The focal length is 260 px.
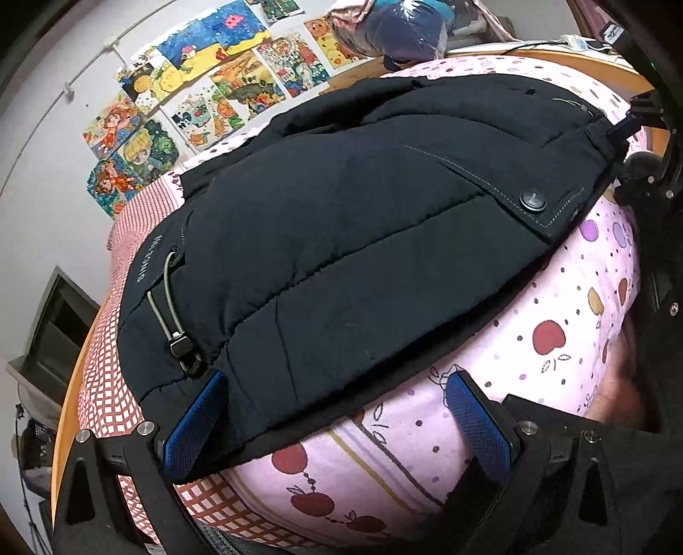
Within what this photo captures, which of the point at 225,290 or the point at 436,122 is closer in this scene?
the point at 225,290

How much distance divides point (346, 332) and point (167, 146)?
137.9 centimetres

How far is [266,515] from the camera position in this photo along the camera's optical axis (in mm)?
92

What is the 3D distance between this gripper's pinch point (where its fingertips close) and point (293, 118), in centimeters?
30.9

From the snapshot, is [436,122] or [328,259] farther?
[436,122]

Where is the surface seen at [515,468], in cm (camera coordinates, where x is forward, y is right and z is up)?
(4.6, 4.6, -4.4)

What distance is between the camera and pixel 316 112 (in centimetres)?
27.1

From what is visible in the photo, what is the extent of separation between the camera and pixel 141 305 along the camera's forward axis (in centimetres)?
11.2

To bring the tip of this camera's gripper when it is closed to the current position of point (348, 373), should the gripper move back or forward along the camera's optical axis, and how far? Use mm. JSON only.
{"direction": "back", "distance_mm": 41}

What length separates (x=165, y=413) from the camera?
0.071 meters

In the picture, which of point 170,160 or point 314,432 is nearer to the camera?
point 314,432

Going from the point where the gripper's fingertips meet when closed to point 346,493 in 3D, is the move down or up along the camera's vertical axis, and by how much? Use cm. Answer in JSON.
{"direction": "down", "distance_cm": 5.0}

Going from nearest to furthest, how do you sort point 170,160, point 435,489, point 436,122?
point 435,489 < point 436,122 < point 170,160

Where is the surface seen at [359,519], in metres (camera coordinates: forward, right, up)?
(0.086, 0.010, -0.099)

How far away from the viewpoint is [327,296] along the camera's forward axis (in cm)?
10.1

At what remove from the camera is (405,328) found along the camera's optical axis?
9.0cm

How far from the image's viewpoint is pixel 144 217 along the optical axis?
463 mm

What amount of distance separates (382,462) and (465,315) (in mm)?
70

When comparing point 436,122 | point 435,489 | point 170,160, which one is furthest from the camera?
point 170,160

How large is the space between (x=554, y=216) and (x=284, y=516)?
185 mm

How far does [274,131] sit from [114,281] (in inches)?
16.69

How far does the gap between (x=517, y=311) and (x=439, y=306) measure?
0.056m

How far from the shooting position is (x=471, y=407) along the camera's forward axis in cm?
8.1

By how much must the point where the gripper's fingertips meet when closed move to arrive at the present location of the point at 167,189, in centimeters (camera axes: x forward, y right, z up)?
(38.5, -42.2, 30.4)

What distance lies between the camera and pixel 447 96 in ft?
0.530

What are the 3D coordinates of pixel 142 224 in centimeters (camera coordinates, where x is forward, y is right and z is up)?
(44.8, -43.1, 16.2)

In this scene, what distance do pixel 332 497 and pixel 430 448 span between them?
0.048 m
